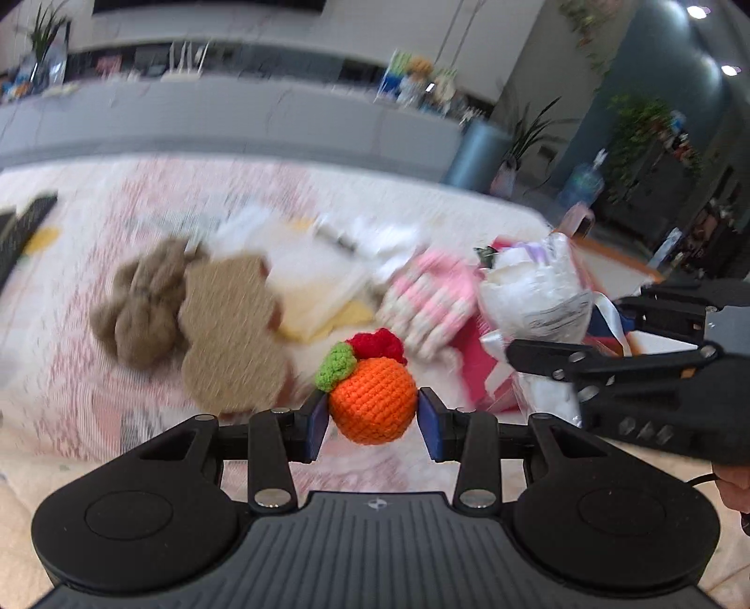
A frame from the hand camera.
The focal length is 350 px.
(1) Can I get the width of the orange crocheted fruit located at [373, 404]?
Solution: 37 millimetres
(2) distance from camera to the orange crocheted fruit located at [373, 404]?
Solution: 134 millimetres
